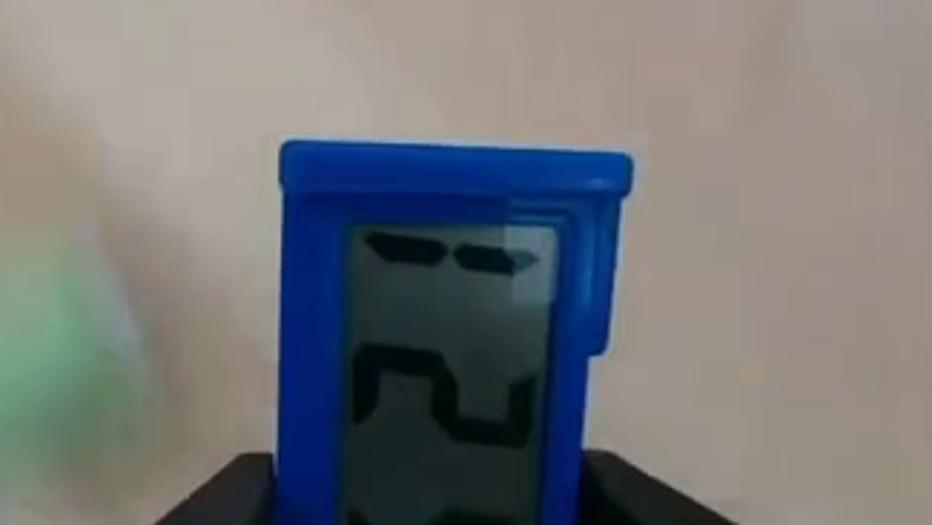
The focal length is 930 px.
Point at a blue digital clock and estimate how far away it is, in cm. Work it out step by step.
Pixel: (451, 242)
Opposite edges: (279, 434), (580, 443)
Span in the image = sqrt((580 - 279)**2 + (443 - 434)**2) = 301 px
Actual span ~ 3.1 cm
Distance from the camera = focal length * actual span / span in the image = 930 * 3.1 / 301 = 9.6 cm
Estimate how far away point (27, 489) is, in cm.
16.9
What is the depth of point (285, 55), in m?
0.17
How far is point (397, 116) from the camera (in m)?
0.17
